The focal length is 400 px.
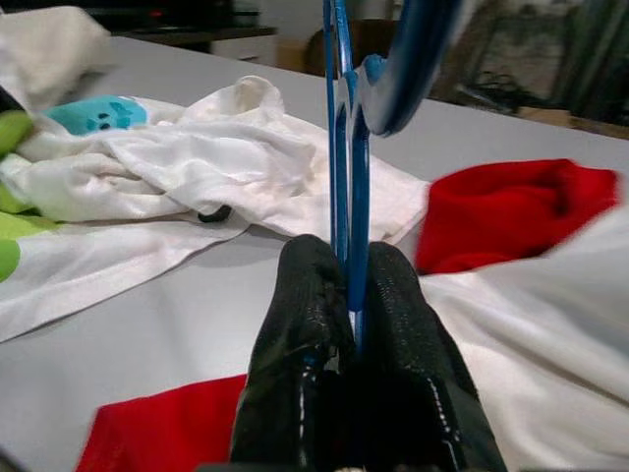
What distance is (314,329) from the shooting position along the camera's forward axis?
60 mm

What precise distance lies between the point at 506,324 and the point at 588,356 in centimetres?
2.3

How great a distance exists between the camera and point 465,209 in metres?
0.237

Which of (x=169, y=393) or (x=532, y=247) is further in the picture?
(x=532, y=247)

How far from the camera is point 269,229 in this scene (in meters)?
0.281

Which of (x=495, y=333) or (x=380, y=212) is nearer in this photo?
(x=495, y=333)

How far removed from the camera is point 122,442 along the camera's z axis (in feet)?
0.457

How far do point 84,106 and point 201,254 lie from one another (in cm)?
18.3

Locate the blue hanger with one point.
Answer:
[343, 129]

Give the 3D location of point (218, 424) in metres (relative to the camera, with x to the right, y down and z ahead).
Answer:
(-0.033, 0.069, 0.144)

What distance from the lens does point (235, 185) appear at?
0.907ft

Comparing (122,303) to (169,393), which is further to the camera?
(122,303)

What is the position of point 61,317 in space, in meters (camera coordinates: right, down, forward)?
(-0.125, 0.042, 0.199)

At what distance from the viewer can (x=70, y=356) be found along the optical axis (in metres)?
0.183

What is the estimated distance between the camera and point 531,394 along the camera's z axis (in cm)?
10.9

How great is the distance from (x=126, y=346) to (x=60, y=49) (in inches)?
18.78

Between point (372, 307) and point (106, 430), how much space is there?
125mm

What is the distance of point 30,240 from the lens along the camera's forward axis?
218 mm
